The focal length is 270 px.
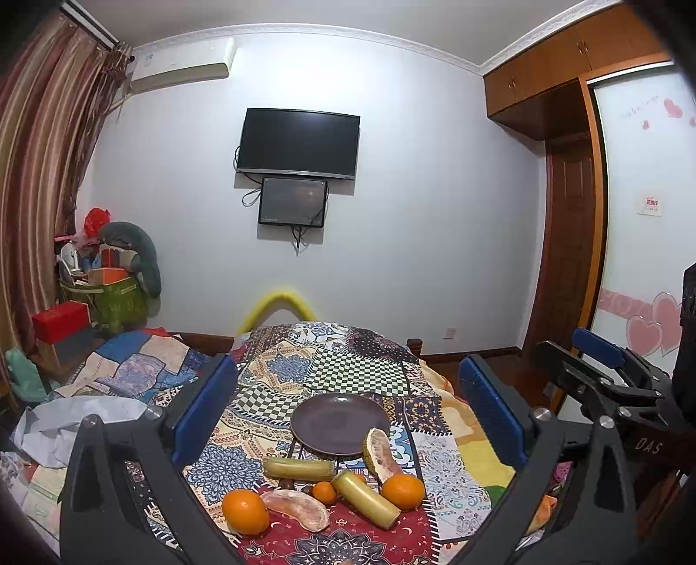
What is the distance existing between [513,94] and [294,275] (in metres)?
2.052

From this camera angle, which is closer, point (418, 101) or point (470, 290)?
point (418, 101)

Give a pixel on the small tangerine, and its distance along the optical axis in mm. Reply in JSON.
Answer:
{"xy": [324, 492], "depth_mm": 281}

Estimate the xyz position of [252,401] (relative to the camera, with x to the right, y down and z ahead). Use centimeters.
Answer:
(-20.6, 25.7, 50.3)

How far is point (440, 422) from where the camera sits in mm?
511

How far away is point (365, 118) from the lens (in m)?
1.539

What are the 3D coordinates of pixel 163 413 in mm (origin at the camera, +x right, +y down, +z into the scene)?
(-59, 42, 62)

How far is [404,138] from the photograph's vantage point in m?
1.609

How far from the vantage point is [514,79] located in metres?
1.238

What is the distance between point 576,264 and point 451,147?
1.333 metres

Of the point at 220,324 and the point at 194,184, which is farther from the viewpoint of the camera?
the point at 220,324

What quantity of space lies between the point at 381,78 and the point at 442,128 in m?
0.577

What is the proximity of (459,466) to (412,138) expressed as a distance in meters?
1.826

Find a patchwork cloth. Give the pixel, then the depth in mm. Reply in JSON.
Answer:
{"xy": [348, 374], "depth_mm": 710}

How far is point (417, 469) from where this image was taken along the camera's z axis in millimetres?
356

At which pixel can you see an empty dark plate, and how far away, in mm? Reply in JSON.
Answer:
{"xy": [339, 424], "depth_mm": 481}

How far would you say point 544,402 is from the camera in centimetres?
136.2

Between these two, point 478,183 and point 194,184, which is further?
point 478,183

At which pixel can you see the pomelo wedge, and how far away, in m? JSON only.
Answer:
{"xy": [383, 454], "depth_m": 0.367}

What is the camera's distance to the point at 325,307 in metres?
1.744

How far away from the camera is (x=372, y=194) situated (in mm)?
1650
